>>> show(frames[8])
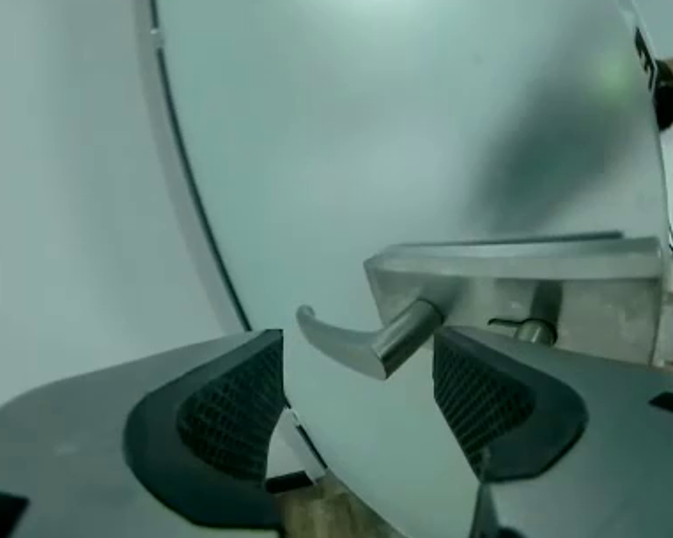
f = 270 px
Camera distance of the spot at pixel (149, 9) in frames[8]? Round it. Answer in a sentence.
Measured from the camera, the spot at pixel (149, 9) in frames[8] is 51 centimeters away.
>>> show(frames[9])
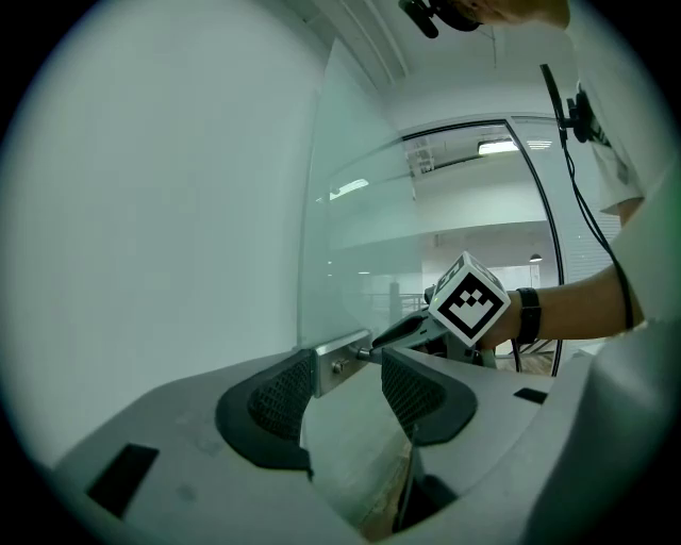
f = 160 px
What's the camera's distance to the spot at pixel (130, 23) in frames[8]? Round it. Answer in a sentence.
Relative to the camera, the spot at pixel (130, 23) in frames[8] sits at a depth of 51 centimeters.
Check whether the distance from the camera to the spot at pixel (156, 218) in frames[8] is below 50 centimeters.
no
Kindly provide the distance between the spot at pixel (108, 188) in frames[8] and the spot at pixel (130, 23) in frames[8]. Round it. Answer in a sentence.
Between the spot at pixel (108, 188) in frames[8] and the spot at pixel (130, 23) in frames[8], the distance is 55 centimeters.
